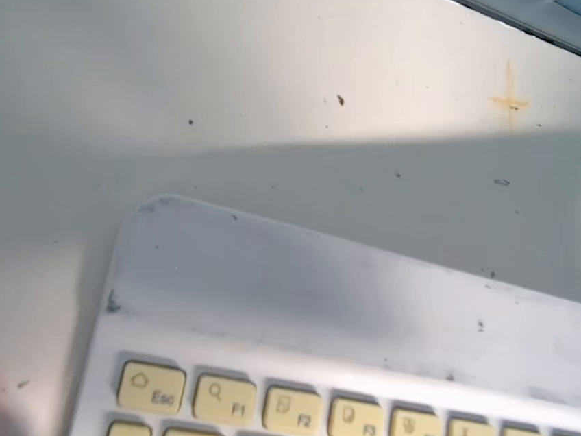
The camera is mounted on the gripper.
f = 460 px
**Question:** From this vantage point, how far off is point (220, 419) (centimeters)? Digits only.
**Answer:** 11.5

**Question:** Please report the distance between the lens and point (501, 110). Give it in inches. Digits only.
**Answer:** 8.4

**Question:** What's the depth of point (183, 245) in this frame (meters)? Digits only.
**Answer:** 0.114

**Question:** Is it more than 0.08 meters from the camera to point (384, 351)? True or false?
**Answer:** True

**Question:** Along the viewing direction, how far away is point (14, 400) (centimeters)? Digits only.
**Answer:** 9.4

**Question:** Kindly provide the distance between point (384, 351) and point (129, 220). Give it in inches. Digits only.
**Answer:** 3.1

